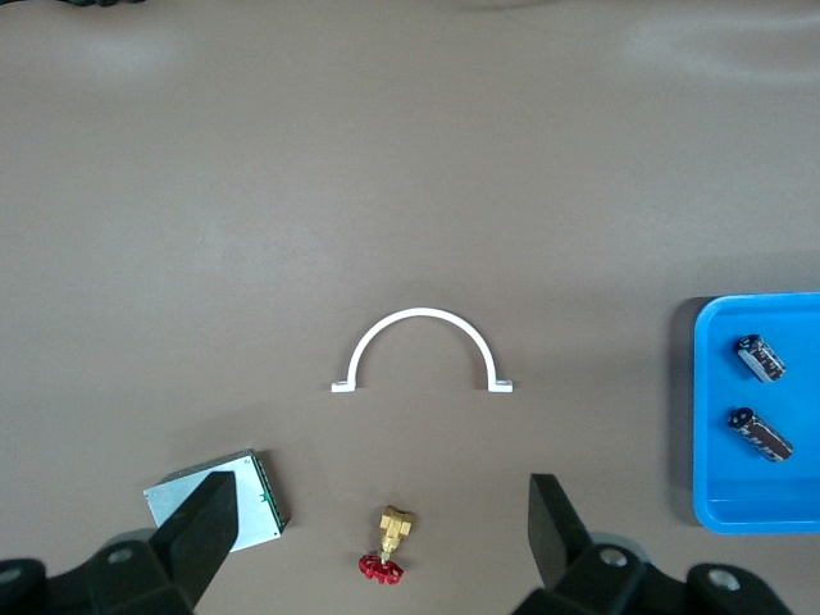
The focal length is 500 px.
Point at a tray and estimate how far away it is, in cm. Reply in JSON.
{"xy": [745, 493], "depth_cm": 56.4}
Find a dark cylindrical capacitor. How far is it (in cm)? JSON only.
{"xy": [745, 422], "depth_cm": 53.3}
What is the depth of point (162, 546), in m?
0.114
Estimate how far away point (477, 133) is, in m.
0.542
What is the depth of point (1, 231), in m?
0.563
